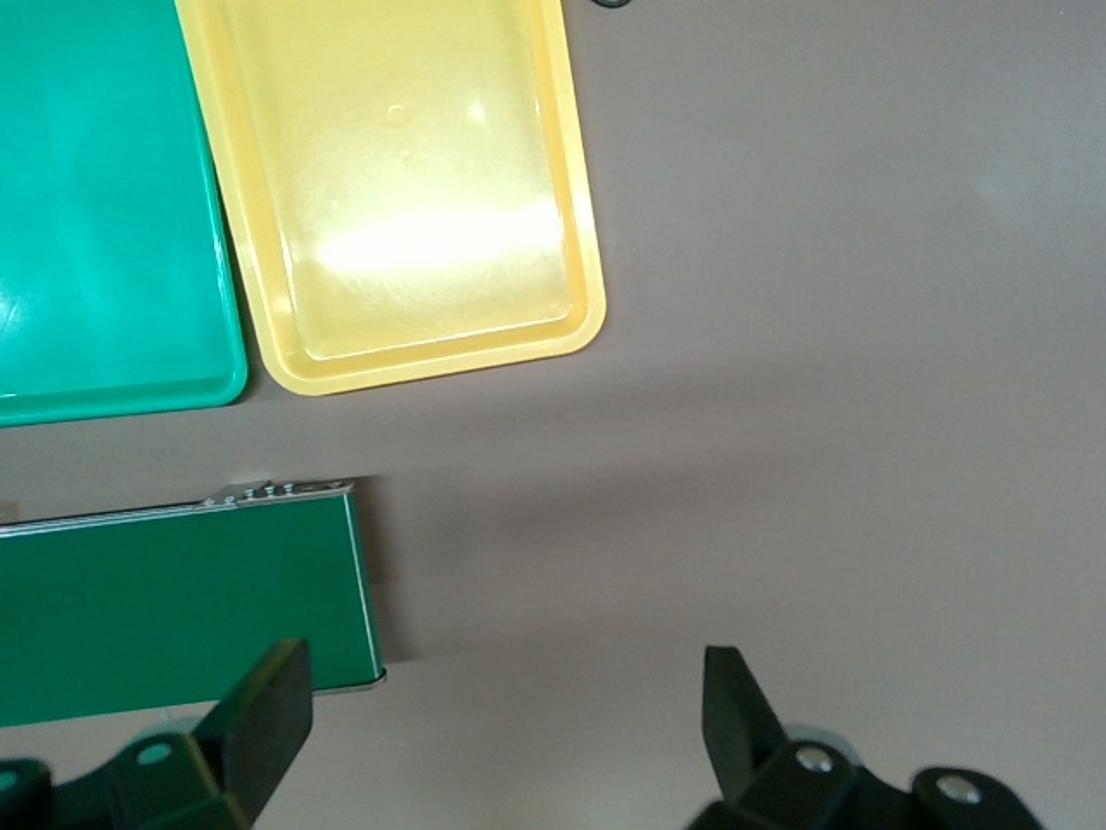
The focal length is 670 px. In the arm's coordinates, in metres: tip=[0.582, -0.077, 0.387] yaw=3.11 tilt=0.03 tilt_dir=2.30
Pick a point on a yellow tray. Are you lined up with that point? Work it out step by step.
Yellow tray: at (398, 146)
Spot straight below the gripper: (528, 424)
Gap right in the image: about -0.094 m
Gap up in the image: about 0.218 m
Image right, in the arm's axes = (cos(yaw), sin(yaw)) = (cos(3.11), sin(3.11)) = (-1.000, 0.032)
Image up, in the arm's axes = (-sin(yaw), cos(yaw)) = (-0.032, -1.000)
Move = gap right * image right + gap up * image up = -0.094 * (-1.000, 0.032) + 0.218 * (-0.032, -1.000) = (0.087, -0.221) m
Target = tip + move = (0.582, -0.077) + (0.087, -0.221) = (0.669, -0.298) m
Distance to move = sqrt(0.087^2 + (-0.221)^2) = 0.238 m
Lined up (within 0.02 m)? 0.238 >= 0.02, so no
